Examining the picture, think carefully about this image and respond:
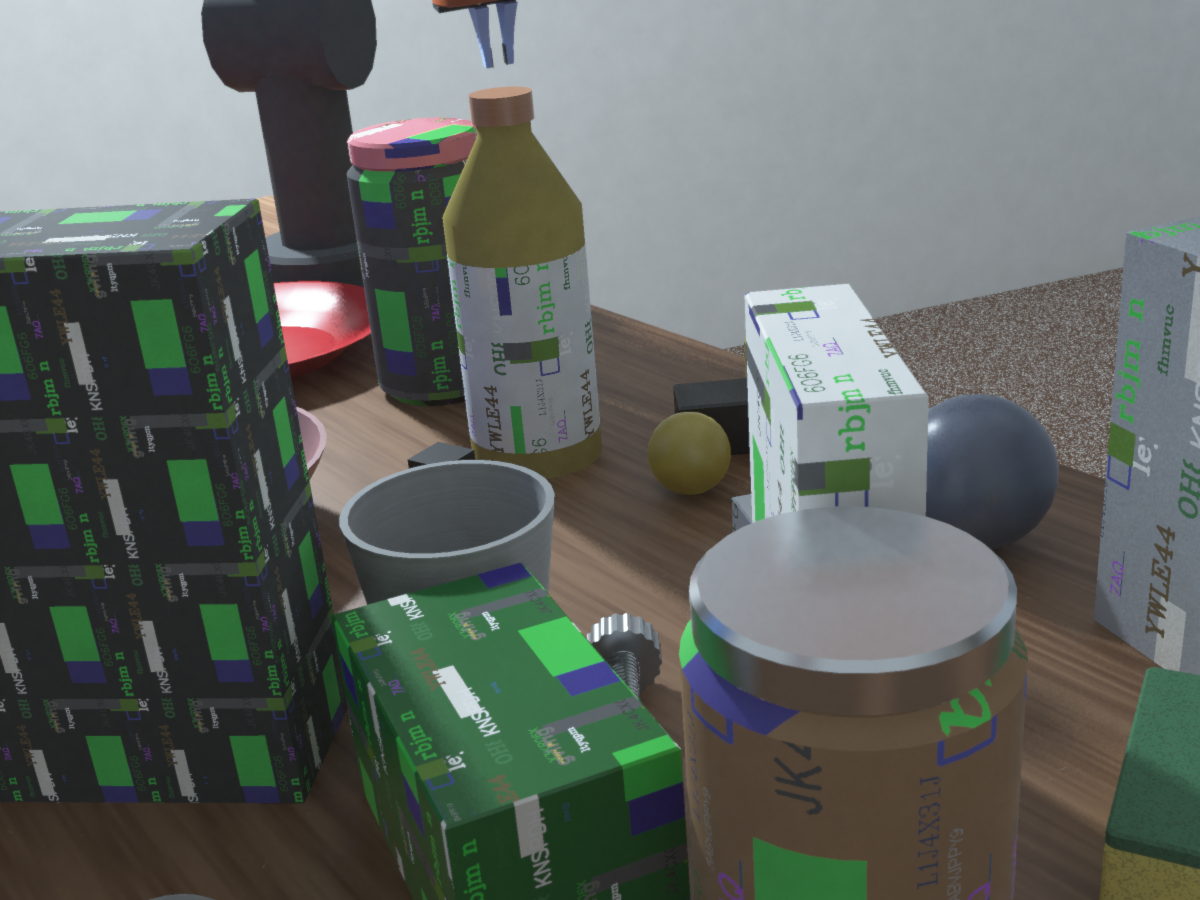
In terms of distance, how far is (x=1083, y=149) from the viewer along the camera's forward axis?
3.572 metres

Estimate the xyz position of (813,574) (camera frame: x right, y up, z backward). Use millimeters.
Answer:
(52, -30, -332)

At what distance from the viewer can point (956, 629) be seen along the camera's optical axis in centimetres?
30.5

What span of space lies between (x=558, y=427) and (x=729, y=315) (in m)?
2.747

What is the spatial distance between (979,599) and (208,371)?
0.748ft

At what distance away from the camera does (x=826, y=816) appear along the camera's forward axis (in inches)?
12.20

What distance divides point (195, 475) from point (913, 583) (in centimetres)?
22.0

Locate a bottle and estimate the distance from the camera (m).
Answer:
(521, 296), 0.650 m

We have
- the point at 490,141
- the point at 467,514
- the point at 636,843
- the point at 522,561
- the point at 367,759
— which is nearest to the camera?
the point at 636,843

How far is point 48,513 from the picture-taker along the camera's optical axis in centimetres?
42.9

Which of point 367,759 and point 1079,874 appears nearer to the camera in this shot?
point 1079,874

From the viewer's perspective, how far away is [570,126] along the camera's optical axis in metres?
3.070

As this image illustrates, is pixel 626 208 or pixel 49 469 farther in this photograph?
pixel 626 208

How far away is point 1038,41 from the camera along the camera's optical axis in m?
3.407

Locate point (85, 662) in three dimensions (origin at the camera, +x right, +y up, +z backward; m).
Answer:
(-0.170, -0.070, -0.452)

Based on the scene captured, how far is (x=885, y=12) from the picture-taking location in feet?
10.613

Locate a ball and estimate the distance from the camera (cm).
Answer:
(989,468), 55.2 cm

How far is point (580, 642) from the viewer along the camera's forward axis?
0.416 meters

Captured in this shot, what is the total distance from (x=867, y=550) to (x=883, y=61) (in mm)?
3150
